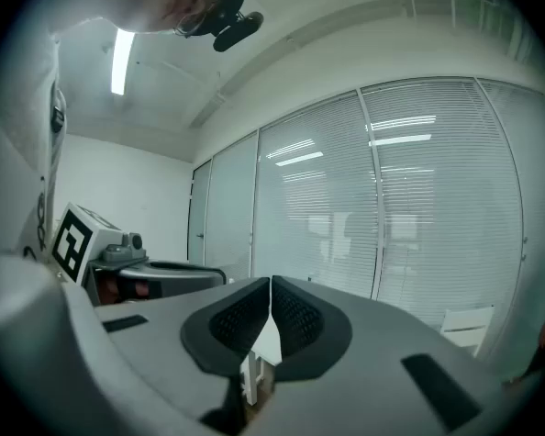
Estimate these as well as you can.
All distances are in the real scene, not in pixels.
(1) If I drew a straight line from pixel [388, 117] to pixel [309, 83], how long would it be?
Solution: Looks like 86.7 centimeters.
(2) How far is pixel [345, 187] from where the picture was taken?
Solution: About 86.5 centimeters from the camera.
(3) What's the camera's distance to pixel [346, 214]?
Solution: It's about 86.0 centimeters away.
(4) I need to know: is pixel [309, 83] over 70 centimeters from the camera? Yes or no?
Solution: yes
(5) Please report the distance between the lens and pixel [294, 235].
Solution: Roughly 110.4 centimeters from the viewpoint.
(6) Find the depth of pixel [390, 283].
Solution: Looks like 64.4 centimeters.
